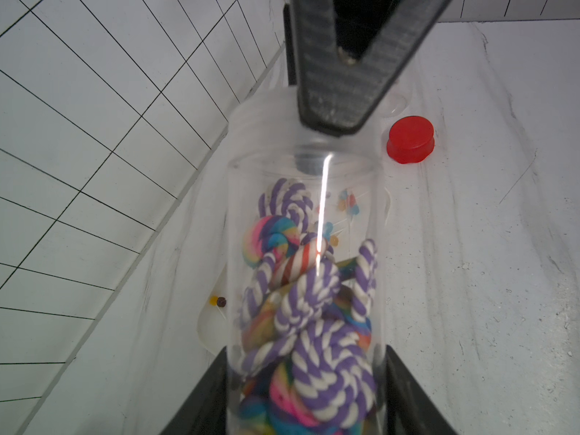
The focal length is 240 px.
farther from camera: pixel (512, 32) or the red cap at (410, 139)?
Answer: Looks like pixel (512, 32).
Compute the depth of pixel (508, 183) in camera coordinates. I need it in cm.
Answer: I'd estimate 31.2 cm.
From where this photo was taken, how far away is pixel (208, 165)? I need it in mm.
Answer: Roughly 525 mm.
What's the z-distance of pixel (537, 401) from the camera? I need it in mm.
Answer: 223 mm.
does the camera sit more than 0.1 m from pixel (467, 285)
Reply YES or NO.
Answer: YES
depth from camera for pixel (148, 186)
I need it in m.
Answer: Its depth is about 0.500 m.
